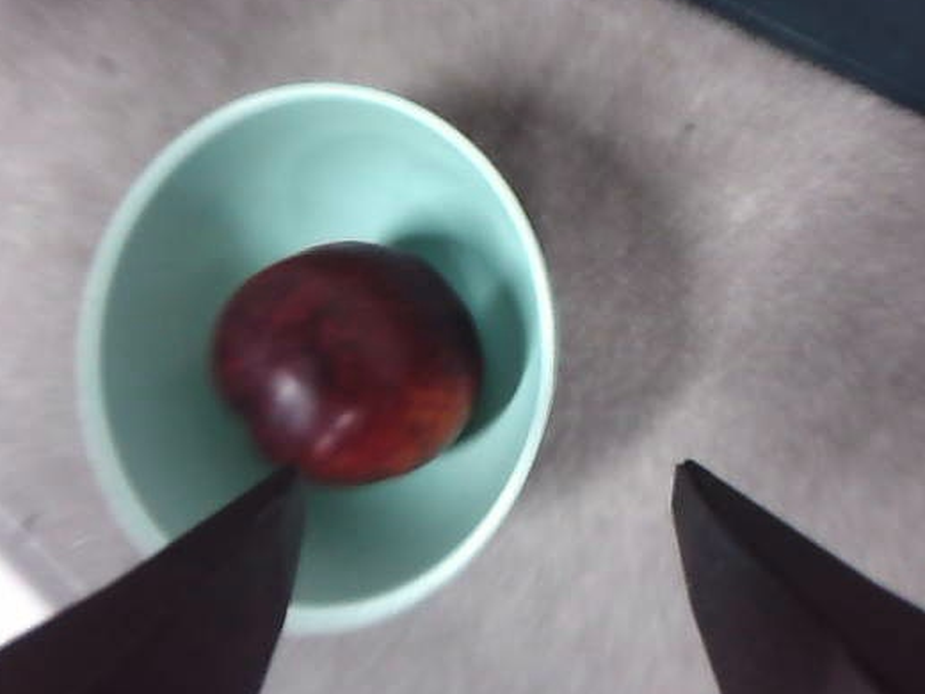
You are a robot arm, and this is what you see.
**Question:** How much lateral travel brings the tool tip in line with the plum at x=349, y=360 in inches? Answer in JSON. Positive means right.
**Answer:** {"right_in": -1.2}

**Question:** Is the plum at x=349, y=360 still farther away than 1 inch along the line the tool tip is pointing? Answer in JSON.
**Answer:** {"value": true}

